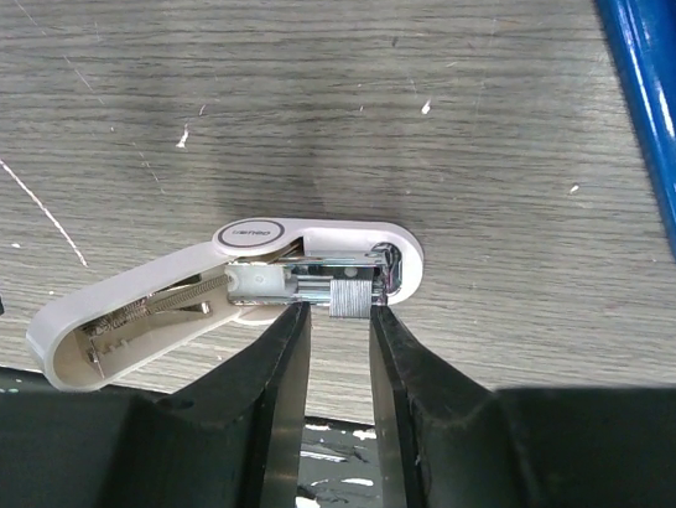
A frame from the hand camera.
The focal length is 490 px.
Prompt: Give the depth of the staples @ (351, 299) relative to the camera. [millimeters] Leave out the unit.
Response: 156

Prompt: Work out how much farther the white stapler @ (328, 233) lies from the camera than the blue stapler @ (669, 115) does. [millimeters] Leave out the unit.
Response: 37

Prompt: Taking 81 mm as the threshold, is point (554, 169) beyond it from the camera?
Response: yes

Prompt: I want the one farther from the camera, point (302, 20) or point (646, 382).
Response: point (646, 382)

Prompt: Need depth of point (228, 143) from the camera. [millimeters] Leave out the unit.
Response: 158

Prompt: Estimate the real-world distance between the white stapler @ (328, 233) and the blue stapler @ (669, 115). [millimeters] Leave out the unit.
Response: 98

Prompt: Find the distance between point (185, 4) and the staples @ (351, 299). [millimeters] Leave out the unit.
Response: 101

Prompt: I want the one farther from the camera, point (150, 212) or point (185, 4).
Response: point (150, 212)

